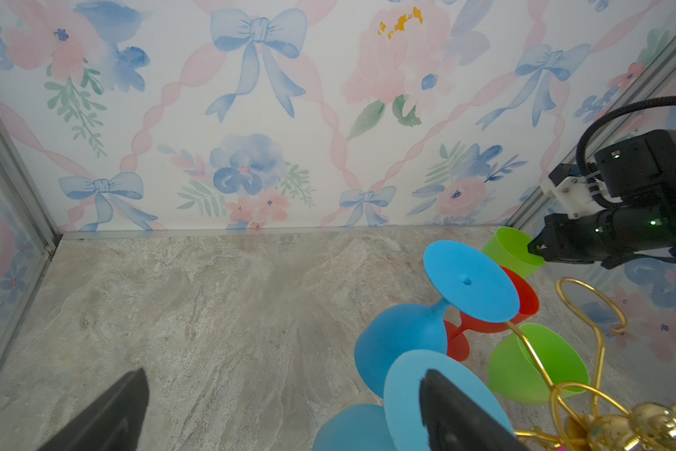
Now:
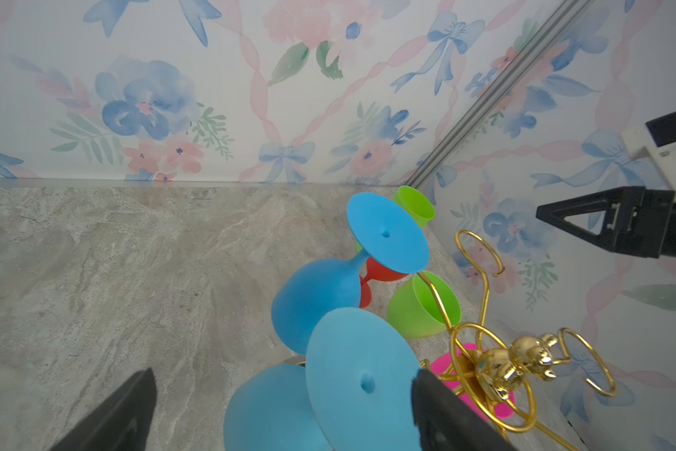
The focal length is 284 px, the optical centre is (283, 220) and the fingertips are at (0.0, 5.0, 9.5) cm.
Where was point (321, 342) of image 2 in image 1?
[395, 381]
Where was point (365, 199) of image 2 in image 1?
[443, 246]
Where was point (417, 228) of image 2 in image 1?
[504, 277]
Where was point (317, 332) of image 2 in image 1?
[391, 372]
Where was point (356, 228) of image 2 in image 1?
[433, 275]
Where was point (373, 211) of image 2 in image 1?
[452, 259]
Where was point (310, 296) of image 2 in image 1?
[391, 341]
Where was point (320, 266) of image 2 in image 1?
[401, 311]
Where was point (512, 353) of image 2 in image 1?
[632, 421]
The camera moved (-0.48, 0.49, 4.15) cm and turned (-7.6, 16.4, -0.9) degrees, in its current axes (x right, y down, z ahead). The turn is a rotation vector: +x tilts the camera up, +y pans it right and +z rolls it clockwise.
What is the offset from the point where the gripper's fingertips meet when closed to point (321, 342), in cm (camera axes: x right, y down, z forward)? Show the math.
Same point in image 1: (395, 381)
Lens distortion: small, but non-square pixels can throw off triangulation
Depth by eye ≈ 15.1 cm
Right of the camera ≈ 2.0 cm
Down from the camera ≈ 6.0 cm
From the fingertips = (right, down, depth) - fingertips = (2.0, 6.0, 15.1) - (0.0, 5.0, 9.5) = (2.0, 1.0, 5.6) cm
If I closed now, would that point be between the fingertips? no
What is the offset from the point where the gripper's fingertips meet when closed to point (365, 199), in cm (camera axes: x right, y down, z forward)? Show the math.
Same point in image 1: (443, 246)
Lens distortion: small
With the camera's turn undone = (443, 246) rotated by (7.6, -16.4, 0.9) degrees = (348, 209)
Parallax in x = 348 - 365 = -17 px
Pixels from centre = 348 - 283 = 65 px
Depth = (focal length × move right - pixels from centre × move ahead) / parallax = (284 × (-0.48) - 65 × 4.15) / (-17) = (-136.32 - 269.75) / (-17) = -406.07 / (-17) = 23.9 cm
Right of the camera = (x - centre x) × depth / focal length = (365 - 283) × 23.9 / 284 = 6.9 cm
Down from the camera = (y - centre y) × depth / focal length = (199 - 220) × 23.9 / 284 = -1.8 cm
From the fingertips = (right, down, depth) - fingertips = (6.9, -1.8, 23.9) - (0.0, 5.0, 9.5) = (6.9, -6.8, 14.4) cm
If I closed now, would that point be between the fingertips? no
